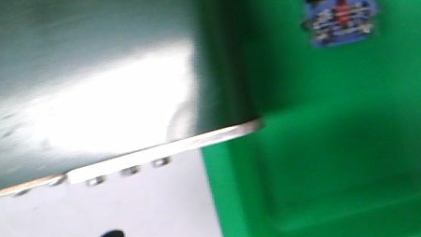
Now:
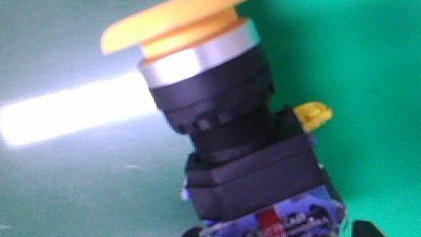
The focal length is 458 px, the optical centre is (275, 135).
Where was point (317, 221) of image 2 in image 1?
moved
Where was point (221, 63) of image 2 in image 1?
out of view
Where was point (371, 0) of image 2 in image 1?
out of view
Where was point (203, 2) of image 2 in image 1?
out of view
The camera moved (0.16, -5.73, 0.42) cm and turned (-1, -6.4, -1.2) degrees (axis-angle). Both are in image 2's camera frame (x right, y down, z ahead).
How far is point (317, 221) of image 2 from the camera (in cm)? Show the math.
Match in image 1: it moved, so can't triangulate
Depth ~ 10.4 cm
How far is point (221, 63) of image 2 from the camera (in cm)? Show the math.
Match in image 1: out of view, so can't triangulate
Depth ~ 9.5 cm
